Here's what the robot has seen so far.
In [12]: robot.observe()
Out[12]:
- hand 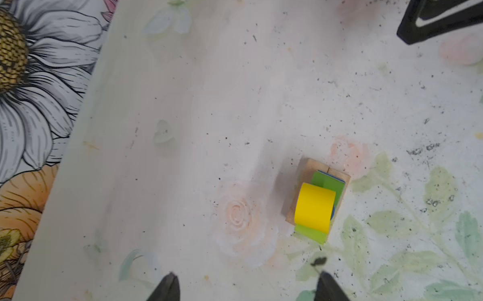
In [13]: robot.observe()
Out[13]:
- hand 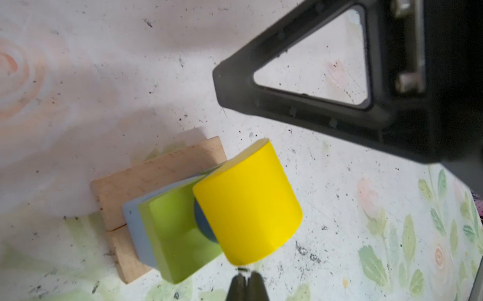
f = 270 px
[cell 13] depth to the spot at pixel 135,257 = 5 inches
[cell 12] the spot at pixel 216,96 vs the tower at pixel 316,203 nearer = the tower at pixel 316,203
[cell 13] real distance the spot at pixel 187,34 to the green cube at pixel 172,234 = 6 inches
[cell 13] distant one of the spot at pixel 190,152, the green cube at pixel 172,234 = the spot at pixel 190,152
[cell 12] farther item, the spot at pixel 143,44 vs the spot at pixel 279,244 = the spot at pixel 143,44
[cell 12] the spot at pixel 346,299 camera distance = 3 inches
